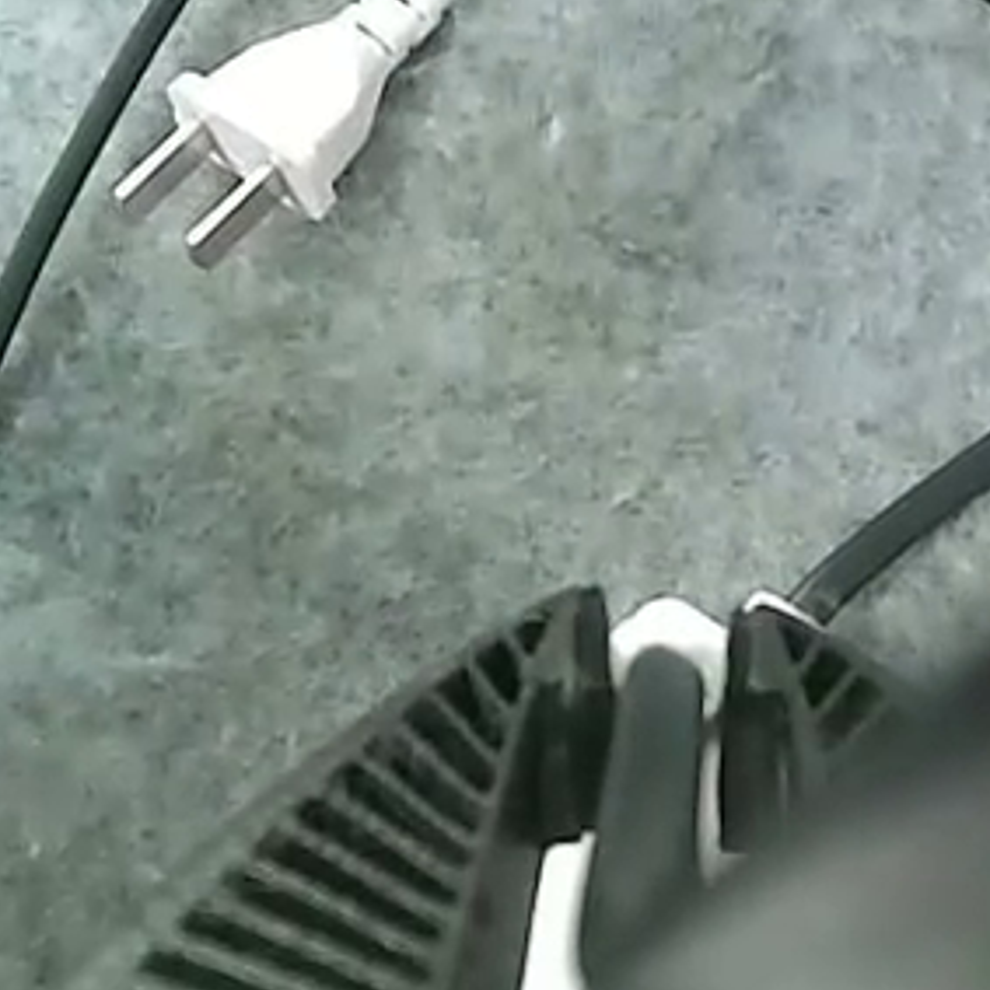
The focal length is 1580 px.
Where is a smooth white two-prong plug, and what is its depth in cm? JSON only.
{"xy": [285, 113], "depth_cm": 21.8}
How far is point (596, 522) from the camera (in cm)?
20.9
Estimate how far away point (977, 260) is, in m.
0.216
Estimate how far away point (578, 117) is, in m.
0.229
